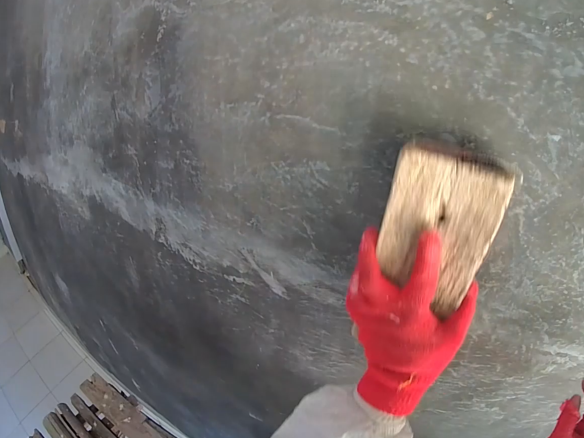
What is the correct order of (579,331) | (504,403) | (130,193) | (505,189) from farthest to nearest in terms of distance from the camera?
(130,193)
(504,403)
(579,331)
(505,189)

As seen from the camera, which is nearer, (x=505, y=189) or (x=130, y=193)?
(x=505, y=189)

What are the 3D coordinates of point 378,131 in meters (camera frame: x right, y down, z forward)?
(0.075, -0.078, 0.258)

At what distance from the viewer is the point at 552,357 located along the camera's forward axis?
25.7 centimetres

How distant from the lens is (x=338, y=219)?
0.317 metres

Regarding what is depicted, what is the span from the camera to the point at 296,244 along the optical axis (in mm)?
358

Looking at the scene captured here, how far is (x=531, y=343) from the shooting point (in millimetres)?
265

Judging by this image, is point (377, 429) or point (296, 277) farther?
point (296, 277)

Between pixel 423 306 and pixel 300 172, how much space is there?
0.575ft

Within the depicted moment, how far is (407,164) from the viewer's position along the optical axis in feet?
0.705

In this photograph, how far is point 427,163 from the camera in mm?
207

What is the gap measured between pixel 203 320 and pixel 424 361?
16.52 inches

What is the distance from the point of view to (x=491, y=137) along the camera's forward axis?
0.212 m

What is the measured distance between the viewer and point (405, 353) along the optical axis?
0.239m

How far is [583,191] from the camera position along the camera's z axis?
0.182m

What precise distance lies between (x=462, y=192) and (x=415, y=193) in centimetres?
3.6

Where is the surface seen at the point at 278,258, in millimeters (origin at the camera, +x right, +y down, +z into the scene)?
(-17, 49, 382)

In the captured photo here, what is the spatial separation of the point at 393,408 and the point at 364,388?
38 mm

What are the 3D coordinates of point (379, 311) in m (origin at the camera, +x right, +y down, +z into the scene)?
(0.075, 0.080, 0.253)

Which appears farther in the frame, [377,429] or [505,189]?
[377,429]

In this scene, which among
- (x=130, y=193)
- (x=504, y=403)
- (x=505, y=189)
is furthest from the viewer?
(x=130, y=193)

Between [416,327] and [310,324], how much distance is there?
0.196 m

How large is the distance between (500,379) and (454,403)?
9.0cm
